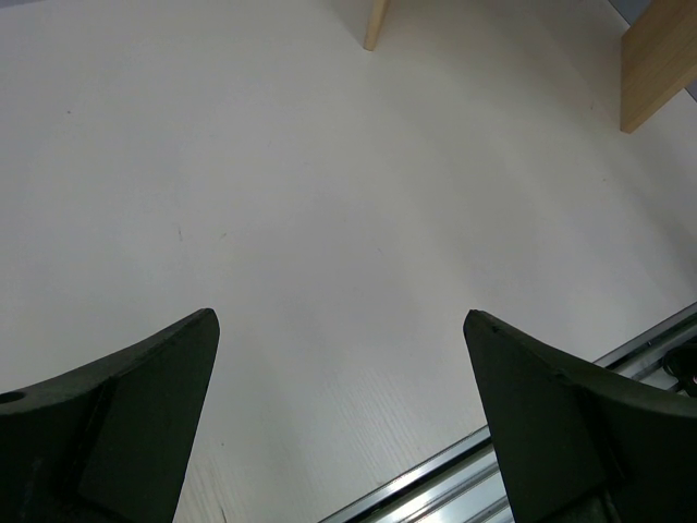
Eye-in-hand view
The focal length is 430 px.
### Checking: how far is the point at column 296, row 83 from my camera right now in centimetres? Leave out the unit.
55.2

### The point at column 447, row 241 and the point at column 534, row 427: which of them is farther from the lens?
point at column 447, row 241

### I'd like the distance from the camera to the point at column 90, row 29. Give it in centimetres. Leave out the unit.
54.2

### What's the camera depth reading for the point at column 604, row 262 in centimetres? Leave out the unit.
51.5

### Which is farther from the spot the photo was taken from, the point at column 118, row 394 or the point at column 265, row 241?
point at column 265, row 241

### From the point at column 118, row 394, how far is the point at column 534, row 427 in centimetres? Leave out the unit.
9.0

